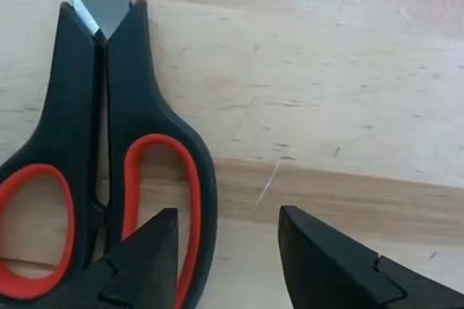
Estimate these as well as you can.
Input: Does the red-and-black scissors at pixel (89,171) sit on the left-hand side of the gripper in this picture? Answer yes or no.
Output: yes
Input: Figure out if the end effector must move up or down in its own image frame to point at the red-and-black scissors at pixel (89,171).
Output: Head up to aim at the red-and-black scissors at pixel (89,171).
